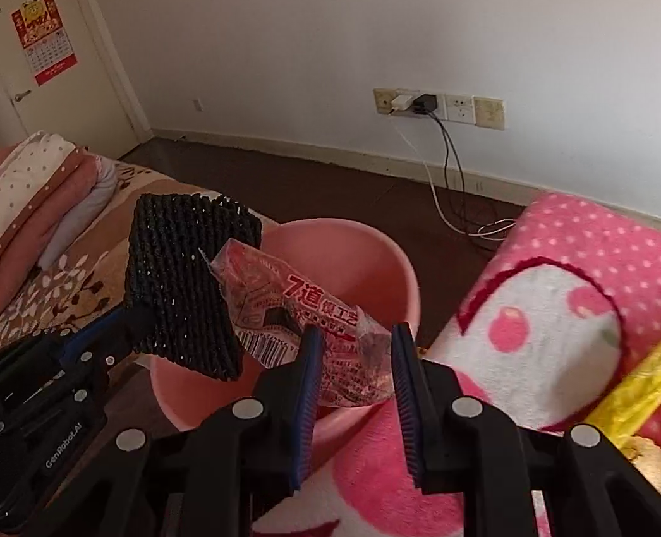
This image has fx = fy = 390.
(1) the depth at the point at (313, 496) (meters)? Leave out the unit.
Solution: 0.196
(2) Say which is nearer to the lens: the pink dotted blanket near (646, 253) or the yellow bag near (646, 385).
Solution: yellow bag
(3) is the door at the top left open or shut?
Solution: The door looks shut.
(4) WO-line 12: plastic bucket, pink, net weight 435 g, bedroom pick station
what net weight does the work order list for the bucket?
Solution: The work order lists 435 g.
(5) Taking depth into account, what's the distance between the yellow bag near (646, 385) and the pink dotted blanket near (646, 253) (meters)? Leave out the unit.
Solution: 0.130
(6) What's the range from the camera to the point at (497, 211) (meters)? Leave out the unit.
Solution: 1.032
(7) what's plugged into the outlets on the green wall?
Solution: The wall is white; one white and one black plug.
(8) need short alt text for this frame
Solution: Robot gripper holding a clear printed wrapper over a pink bucket in a bedroom.
